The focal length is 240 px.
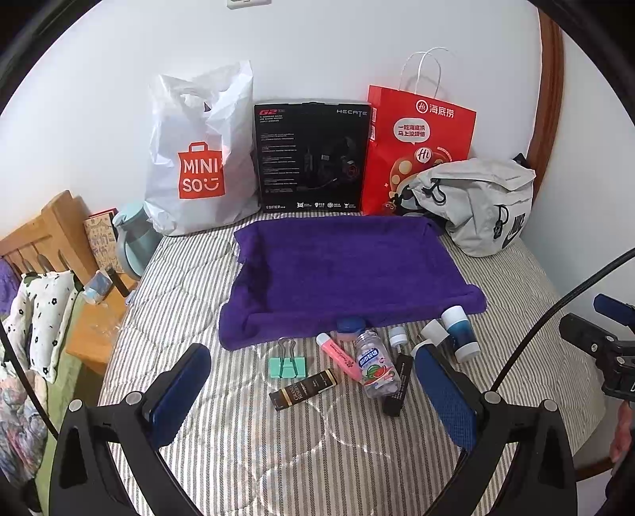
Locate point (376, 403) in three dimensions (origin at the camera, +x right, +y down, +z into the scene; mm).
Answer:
(72, 148, 247)

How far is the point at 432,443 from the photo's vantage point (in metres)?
0.204

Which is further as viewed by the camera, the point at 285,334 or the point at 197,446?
the point at 285,334

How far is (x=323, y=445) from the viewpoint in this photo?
0.213 metres

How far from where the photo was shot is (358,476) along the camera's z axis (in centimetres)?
18.7

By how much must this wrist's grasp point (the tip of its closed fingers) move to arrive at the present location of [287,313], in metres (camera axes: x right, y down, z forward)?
(-0.032, 0.012, 0.162)

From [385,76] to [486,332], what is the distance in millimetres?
518

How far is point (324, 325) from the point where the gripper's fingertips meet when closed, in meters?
0.173

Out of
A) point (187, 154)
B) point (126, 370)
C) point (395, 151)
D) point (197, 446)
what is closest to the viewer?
point (197, 446)

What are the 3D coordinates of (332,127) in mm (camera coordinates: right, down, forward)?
(34, -268, 382)

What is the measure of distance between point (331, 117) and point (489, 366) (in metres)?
0.477

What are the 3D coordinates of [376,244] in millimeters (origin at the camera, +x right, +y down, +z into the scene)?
(114, -56, 435)

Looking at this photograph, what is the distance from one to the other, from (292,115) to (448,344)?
1.459ft

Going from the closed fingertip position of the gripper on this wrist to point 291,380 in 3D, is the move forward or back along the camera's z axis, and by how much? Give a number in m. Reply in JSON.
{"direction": "forward", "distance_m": 0.138}

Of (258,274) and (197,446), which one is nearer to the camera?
(197,446)

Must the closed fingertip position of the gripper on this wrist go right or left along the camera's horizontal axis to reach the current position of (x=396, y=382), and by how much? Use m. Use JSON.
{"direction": "right", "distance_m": 0.087}

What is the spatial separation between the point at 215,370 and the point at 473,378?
1.114 ft

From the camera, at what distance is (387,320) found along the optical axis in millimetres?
311

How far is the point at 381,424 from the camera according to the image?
0.228 meters

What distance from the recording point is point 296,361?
0.928 ft

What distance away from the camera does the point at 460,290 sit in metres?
0.325

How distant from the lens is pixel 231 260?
41.1 cm

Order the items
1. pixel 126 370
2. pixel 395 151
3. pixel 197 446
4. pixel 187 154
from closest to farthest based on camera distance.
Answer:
pixel 197 446, pixel 126 370, pixel 187 154, pixel 395 151

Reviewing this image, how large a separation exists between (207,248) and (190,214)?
0.247ft

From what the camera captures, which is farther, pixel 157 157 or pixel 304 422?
pixel 157 157

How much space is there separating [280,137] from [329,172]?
119mm

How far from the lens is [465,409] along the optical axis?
0.060 m
